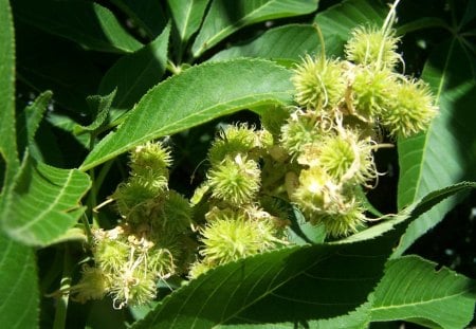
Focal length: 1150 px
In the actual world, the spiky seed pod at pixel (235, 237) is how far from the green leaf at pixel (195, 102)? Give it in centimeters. 5.1
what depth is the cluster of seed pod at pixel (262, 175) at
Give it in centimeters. 41.8
